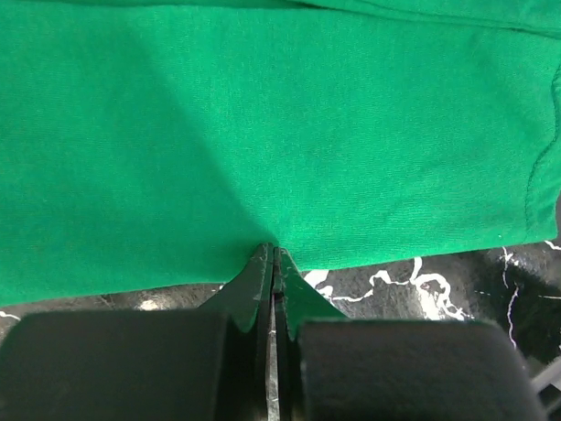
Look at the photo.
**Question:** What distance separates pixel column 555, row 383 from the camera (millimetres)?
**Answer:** 261 mm

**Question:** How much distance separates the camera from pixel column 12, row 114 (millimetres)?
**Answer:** 110 mm

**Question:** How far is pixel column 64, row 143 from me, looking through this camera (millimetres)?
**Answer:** 116 mm

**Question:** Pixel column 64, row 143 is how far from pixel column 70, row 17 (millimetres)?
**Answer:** 38 mm

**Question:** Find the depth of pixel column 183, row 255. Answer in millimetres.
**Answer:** 137 mm

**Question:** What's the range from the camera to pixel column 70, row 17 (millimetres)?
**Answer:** 107 mm

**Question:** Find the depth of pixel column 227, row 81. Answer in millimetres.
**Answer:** 125 mm

